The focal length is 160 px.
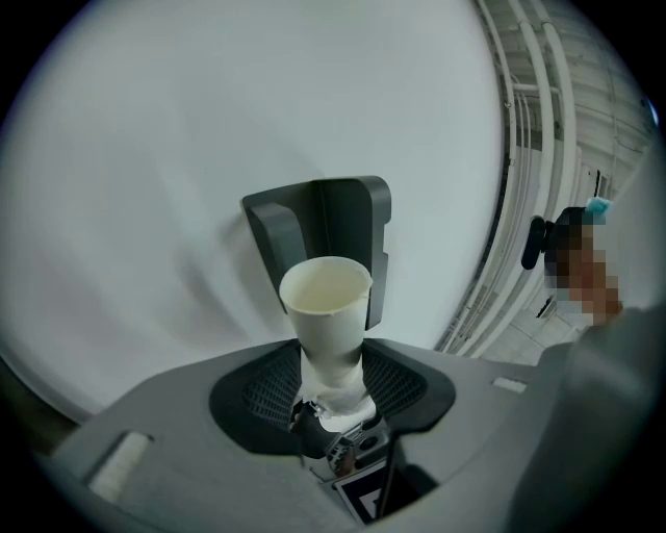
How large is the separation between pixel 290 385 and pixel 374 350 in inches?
2.15

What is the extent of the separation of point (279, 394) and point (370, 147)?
27.8 centimetres

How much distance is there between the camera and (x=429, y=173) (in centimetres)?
27.2

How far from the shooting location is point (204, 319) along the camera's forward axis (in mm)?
165

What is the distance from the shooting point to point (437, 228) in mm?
382

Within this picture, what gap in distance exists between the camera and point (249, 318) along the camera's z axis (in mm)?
200

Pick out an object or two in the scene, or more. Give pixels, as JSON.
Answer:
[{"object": "paper cup", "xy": [328, 312]}, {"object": "holder", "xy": [333, 224]}]

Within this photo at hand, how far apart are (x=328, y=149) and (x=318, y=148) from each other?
0.041 feet

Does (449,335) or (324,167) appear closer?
(324,167)

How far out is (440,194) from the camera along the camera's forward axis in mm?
327

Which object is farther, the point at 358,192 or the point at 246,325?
the point at 246,325

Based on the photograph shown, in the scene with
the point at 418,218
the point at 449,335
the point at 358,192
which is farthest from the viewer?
the point at 449,335

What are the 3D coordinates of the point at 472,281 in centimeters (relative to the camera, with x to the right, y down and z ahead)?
(157.8, 17.7, 143.0)

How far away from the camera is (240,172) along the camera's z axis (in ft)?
0.426

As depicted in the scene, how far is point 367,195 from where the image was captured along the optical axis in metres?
0.109

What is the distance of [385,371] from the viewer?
7.2 centimetres

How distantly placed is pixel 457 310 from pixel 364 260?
7.110ft

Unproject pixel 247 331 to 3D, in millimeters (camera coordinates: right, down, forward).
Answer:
(-128, 98, 207)
